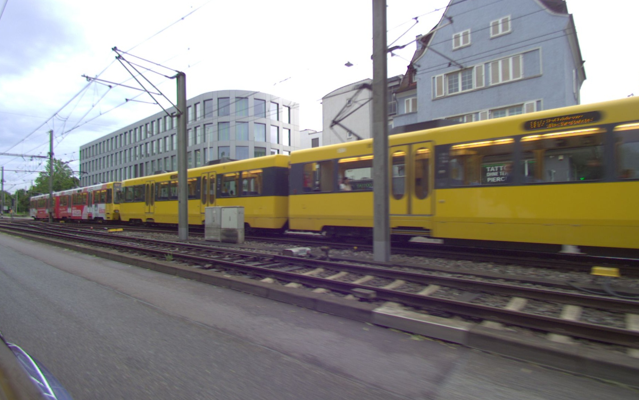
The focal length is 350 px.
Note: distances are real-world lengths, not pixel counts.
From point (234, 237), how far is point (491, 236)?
29.0 feet

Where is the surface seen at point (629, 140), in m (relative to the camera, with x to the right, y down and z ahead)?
(7.74, -1.46, 8.78)

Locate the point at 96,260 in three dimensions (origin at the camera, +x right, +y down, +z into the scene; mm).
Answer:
(-6417, 1690, 9838)

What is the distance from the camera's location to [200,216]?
17875 millimetres

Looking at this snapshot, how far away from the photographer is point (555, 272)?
24.4 ft

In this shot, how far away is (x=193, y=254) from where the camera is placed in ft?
34.9

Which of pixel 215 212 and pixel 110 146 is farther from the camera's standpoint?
pixel 110 146

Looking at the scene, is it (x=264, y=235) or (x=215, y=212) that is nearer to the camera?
(x=215, y=212)

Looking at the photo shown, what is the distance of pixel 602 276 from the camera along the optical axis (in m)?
6.07

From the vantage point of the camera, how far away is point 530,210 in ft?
26.3

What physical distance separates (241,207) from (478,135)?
8.51 metres

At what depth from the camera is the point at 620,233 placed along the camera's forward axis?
698cm

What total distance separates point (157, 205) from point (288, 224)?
12.1 m

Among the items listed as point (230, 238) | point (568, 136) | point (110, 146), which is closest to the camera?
point (568, 136)

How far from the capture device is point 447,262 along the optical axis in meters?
9.01

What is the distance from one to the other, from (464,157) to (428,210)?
2520 millimetres

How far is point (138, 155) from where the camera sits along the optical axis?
66.1 meters

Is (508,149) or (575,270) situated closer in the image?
(575,270)

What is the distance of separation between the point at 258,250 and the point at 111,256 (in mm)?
4285

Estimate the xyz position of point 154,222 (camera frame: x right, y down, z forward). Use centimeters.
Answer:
(-1043, 136, 2177)

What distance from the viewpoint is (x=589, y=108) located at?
7351 mm

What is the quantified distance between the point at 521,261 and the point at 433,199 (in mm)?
2537

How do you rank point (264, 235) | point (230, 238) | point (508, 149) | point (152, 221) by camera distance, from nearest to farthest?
point (508, 149)
point (230, 238)
point (264, 235)
point (152, 221)
